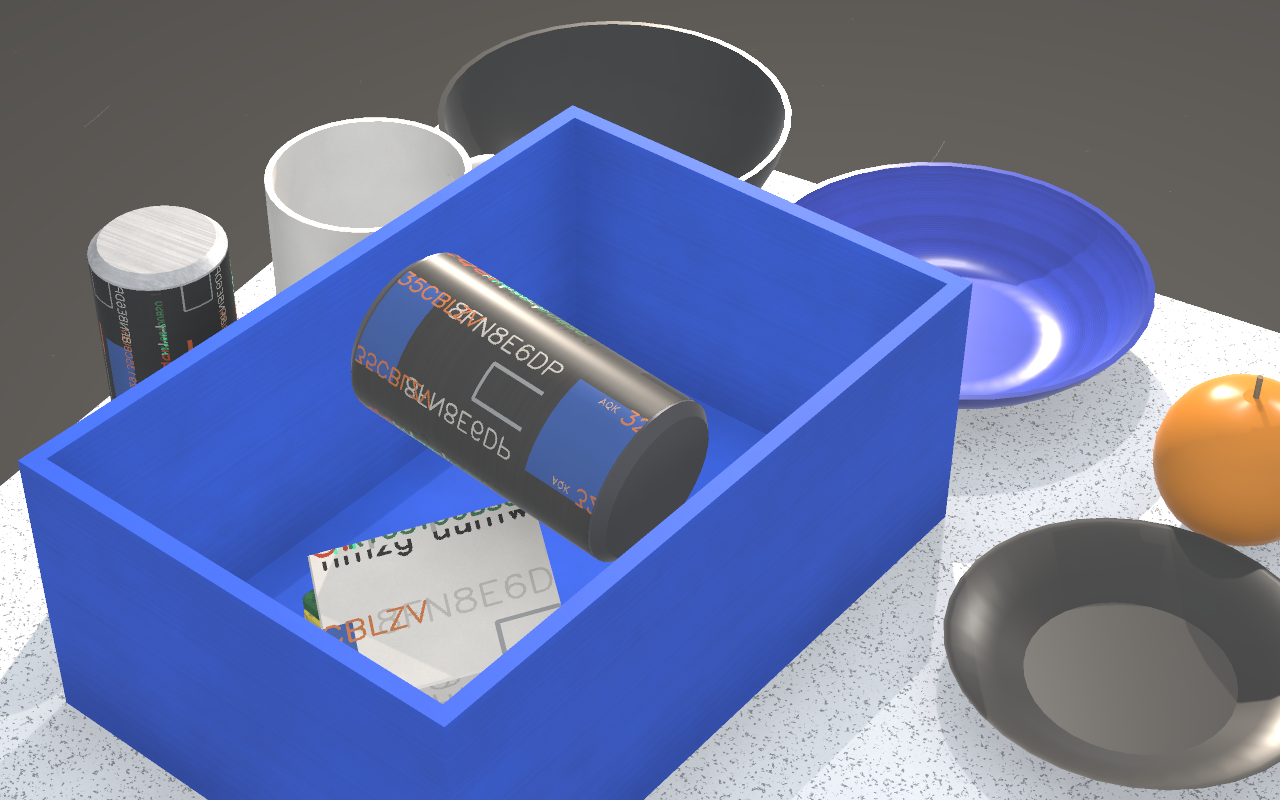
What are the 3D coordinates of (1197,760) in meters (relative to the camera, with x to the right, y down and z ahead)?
(0.204, 0.132, 0.887)

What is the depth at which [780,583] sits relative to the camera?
35.48 inches

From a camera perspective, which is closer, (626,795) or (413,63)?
(626,795)

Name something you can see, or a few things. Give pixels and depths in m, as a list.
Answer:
- can (528,404): 0.847 m

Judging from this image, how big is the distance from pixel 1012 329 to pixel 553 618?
385 mm

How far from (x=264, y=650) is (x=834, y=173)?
5.693 feet

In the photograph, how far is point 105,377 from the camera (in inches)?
86.71

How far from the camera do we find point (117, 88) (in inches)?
101.89

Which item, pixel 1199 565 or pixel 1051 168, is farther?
pixel 1051 168

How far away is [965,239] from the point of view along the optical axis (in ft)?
3.745

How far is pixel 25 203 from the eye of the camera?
95.20 inches

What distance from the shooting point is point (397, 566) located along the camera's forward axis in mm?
881

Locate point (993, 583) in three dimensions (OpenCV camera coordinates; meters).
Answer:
(0.138, 0.072, 0.950)

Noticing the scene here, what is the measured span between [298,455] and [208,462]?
0.170 ft

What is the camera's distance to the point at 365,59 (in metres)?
2.639

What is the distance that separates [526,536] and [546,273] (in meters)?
0.198

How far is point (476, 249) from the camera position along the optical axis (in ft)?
3.282

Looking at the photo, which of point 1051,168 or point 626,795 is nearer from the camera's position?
point 626,795
